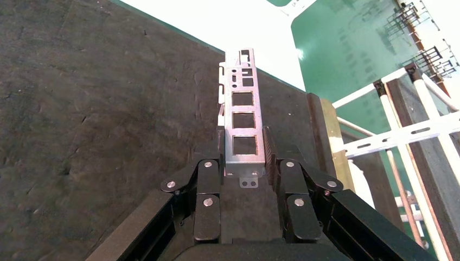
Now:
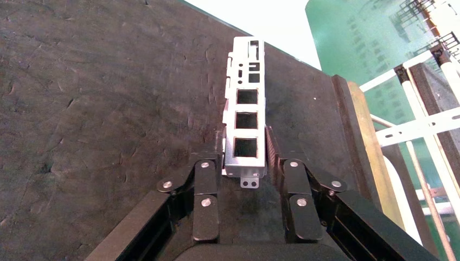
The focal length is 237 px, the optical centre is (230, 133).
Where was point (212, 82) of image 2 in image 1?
[199, 100]
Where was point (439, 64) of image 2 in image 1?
[412, 81]
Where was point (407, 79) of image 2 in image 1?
[385, 93]
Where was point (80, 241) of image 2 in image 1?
[91, 227]
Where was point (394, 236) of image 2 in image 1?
on the gripper
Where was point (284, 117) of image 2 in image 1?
hidden
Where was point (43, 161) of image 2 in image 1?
[64, 166]
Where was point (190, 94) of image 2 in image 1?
[179, 112]
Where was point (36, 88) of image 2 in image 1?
[58, 108]
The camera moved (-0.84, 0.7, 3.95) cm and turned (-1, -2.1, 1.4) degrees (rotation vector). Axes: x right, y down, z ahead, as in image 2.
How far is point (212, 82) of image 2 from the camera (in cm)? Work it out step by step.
Same point in image 1: (199, 100)
Lens distortion: small
Without the rotation = (199, 100) rotated by (1, 2.1, -1.4) degrees = (207, 97)
Parallax in y = 97 − 82 = 15 px
Pixels from centre = 97 − 133 = -36 px
Depth = (focal length × move down − pixels from centre × move ahead) ÷ parallax = (237 × 0.7 − (-36) × 3.95) ÷ 15 = (165.9 − (-142.2)) ÷ 15 = 308.1 ÷ 15 = 20.5 cm
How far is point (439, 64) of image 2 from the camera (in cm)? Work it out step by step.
Same point in image 1: (412, 81)
Lens distortion: small
Without the rotation = (412, 81) rotated by (1, 2.1, -1.4) degrees = (426, 70)
Parallax in x = 426 − 439 = -13 px
Pixels from centre = 426 − 230 = 196 px
Depth = (focal length × move right − pixels from centre × move ahead) ÷ parallax = (237 × (-0.84) − 196 × 3.95) ÷ (-13) = (-199.08 − 774.2) ÷ (-13) = -973.28 ÷ (-13) = 74.9 cm
